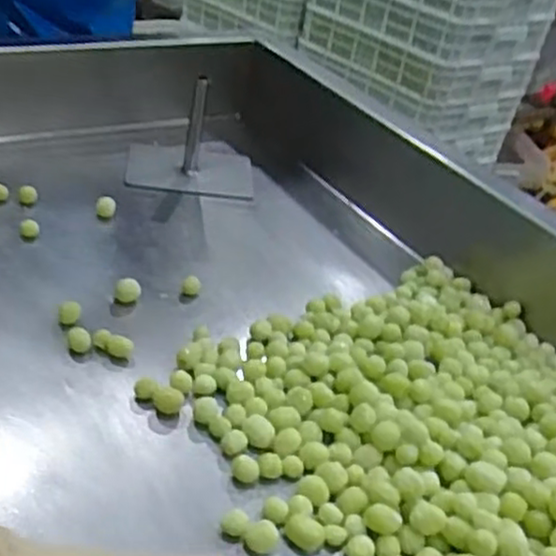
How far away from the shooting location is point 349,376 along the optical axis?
0.830 m

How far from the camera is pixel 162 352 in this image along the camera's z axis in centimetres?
84.8

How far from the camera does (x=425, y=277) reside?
1064 millimetres

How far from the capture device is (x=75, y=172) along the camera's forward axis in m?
1.179

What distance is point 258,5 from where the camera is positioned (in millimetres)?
2404

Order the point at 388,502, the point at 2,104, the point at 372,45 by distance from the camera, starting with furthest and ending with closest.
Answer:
the point at 372,45 > the point at 2,104 > the point at 388,502

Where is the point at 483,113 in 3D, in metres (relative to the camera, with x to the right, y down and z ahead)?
(0.550, -0.437, 2.109)

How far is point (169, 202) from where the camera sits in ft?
3.909

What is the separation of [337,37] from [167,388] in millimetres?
1685

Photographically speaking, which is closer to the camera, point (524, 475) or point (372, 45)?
point (524, 475)

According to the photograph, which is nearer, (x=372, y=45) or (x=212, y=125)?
(x=212, y=125)

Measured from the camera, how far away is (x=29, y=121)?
4.084 ft

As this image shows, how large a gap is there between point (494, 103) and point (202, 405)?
157.9cm

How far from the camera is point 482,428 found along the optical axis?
800 mm

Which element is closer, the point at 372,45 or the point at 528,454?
the point at 528,454

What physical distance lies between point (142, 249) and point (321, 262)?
31.0cm

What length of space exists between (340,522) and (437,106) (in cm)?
156.0

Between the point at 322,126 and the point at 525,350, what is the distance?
2.098 ft

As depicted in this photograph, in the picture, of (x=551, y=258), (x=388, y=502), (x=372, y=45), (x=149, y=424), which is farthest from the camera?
(x=372, y=45)

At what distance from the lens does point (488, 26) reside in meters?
1.917

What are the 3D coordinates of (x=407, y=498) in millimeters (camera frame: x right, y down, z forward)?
(126, 217, 700)

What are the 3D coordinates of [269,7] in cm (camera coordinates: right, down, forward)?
(-3.9, -84.9, 240.9)

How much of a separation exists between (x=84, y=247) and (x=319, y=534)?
1.833ft
